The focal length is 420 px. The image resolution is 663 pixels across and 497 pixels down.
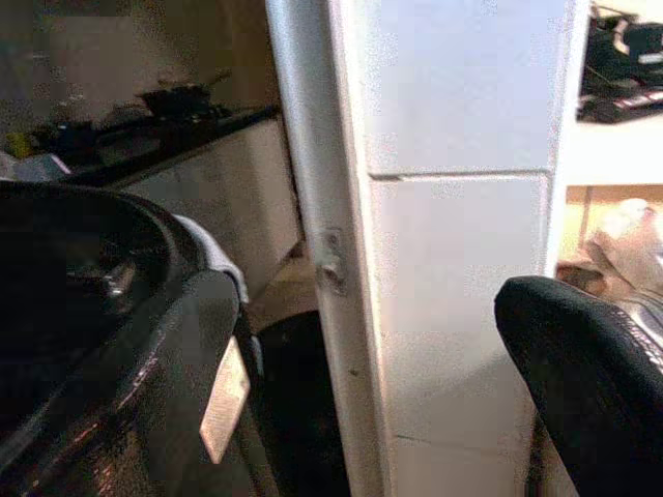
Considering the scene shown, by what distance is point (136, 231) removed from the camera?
0.829 feet

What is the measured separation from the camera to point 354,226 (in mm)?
309

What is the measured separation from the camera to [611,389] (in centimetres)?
6.2

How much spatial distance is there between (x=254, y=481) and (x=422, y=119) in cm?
27.5

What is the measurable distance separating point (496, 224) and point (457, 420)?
7.77 inches

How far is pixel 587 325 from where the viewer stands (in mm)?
68

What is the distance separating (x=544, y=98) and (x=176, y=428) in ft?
0.844

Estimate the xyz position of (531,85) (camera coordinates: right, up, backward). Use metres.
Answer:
(0.115, 0.098, -0.240)

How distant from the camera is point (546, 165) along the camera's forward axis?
0.258 metres

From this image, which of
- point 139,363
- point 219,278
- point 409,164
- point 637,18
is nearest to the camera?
point 139,363

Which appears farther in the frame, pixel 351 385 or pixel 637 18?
pixel 637 18

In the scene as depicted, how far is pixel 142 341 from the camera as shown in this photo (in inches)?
2.60

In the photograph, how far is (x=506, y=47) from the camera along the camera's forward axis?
0.769ft

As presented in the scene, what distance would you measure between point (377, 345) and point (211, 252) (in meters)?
0.169

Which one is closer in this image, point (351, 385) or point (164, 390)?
point (164, 390)

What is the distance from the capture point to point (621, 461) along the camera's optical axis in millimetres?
62

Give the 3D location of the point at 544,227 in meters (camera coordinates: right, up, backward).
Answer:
(0.141, 0.017, -0.277)

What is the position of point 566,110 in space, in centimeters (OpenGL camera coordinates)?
(13.6, 8.4, -24.1)

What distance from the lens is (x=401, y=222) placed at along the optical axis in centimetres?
30.4

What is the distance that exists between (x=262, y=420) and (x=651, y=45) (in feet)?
2.794

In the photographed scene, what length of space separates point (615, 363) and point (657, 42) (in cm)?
89.2

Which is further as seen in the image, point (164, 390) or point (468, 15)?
point (468, 15)

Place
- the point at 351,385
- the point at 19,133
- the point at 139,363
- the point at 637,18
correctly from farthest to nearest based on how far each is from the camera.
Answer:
the point at 19,133 → the point at 637,18 → the point at 351,385 → the point at 139,363
